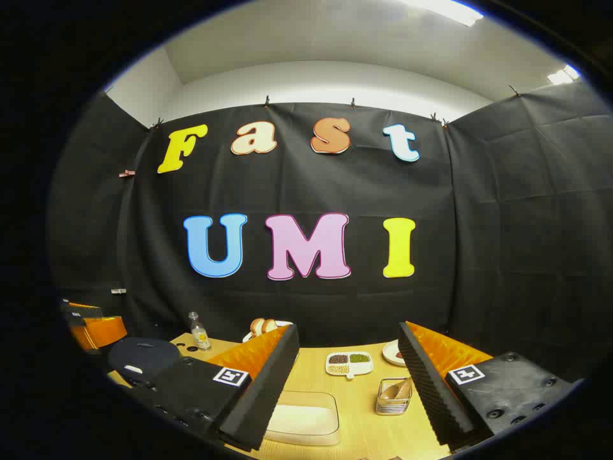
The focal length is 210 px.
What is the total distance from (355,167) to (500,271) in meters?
0.96

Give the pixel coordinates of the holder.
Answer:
(393, 396)

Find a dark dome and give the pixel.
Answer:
[143, 358]

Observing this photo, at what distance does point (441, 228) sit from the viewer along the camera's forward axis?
95.5cm

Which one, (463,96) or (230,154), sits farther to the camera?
(463,96)

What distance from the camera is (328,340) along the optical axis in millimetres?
822

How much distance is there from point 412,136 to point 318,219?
2.978ft

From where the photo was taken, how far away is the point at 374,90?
4.039 feet

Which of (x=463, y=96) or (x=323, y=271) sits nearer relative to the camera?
(x=323, y=271)

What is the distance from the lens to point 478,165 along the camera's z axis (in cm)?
85.7

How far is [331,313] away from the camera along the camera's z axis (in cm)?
84.8

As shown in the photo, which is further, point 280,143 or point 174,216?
point 280,143

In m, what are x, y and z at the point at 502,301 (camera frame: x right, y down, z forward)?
(0.899, 0.392, 0.581)

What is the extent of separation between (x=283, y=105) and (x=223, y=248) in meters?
0.96

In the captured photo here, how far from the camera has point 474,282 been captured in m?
0.78

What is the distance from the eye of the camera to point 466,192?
93.2 cm

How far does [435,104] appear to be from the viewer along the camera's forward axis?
1.22 m

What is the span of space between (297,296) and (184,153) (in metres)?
1.01

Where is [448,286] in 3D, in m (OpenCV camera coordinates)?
(0.763, 0.358, 0.892)
